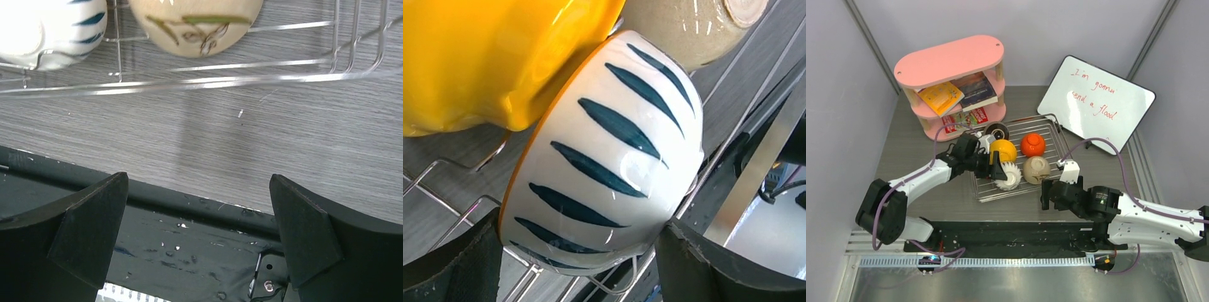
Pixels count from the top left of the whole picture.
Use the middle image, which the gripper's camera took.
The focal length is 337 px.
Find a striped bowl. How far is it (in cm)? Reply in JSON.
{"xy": [607, 137], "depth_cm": 9.9}
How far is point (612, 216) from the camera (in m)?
0.105
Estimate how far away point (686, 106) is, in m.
0.116
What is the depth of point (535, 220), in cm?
10.5
